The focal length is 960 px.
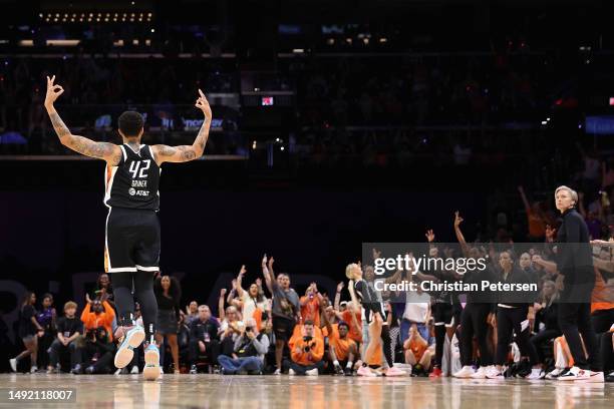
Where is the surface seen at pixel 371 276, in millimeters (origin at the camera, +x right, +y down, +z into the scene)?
(1070, 1186, 15820)

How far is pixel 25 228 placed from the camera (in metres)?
21.1

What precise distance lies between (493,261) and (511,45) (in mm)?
9082

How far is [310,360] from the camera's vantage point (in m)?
15.6

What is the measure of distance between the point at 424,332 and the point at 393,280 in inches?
41.1

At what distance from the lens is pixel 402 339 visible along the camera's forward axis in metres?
15.7

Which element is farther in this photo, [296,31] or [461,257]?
[296,31]

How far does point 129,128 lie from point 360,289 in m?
6.81

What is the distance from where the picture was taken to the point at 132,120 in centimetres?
736

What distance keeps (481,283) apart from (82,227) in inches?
452

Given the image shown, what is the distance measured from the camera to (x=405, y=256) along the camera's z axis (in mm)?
17484

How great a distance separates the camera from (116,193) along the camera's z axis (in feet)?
23.7

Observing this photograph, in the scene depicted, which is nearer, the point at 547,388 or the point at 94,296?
the point at 547,388

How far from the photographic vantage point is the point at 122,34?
23.0 m

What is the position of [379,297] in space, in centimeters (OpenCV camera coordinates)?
(109, 139, 1438)

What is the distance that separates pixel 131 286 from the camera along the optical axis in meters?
7.31

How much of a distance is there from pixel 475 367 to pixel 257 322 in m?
4.57

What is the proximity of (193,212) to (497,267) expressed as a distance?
894 cm

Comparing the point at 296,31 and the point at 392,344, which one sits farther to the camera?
the point at 296,31

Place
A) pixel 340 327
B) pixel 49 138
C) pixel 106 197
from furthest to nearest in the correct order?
pixel 49 138, pixel 340 327, pixel 106 197

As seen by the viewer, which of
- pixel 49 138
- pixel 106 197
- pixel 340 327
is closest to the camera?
pixel 106 197

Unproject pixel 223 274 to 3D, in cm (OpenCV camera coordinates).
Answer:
(-184, 153, 2106)

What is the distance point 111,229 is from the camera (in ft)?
23.5
